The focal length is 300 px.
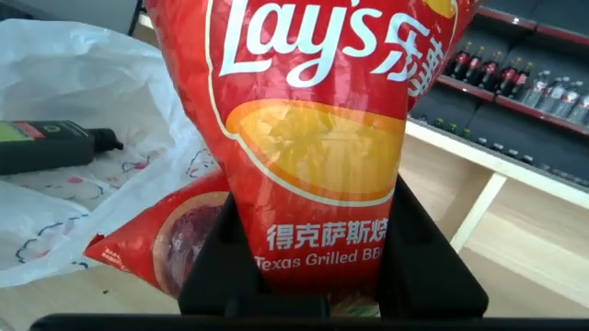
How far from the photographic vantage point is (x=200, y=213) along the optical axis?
9.7 centimetres

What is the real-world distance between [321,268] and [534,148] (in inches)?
99.35

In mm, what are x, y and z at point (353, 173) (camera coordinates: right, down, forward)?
(14, 1, 69)

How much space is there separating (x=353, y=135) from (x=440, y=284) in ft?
0.12

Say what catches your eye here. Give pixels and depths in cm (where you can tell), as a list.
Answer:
- shopping bag (83,101): 38.0 cm
- chip bag (317,138): 6.5 cm
- bottle (51,145)

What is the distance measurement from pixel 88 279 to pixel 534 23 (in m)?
2.54

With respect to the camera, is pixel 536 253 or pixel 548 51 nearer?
pixel 536 253

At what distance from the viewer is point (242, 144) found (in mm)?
69

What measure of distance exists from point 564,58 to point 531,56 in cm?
17.5

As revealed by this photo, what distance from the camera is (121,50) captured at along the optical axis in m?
0.36

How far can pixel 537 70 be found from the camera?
1.97 meters

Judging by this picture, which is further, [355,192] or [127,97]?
[127,97]

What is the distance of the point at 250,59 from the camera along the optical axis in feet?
0.22

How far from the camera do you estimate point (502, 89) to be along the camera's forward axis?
202.7 cm

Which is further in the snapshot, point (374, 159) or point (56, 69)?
point (56, 69)

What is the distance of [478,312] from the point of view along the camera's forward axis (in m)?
0.06

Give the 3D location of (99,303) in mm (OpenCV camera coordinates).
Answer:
(-152, 104, 237)

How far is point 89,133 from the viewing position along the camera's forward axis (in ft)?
1.22
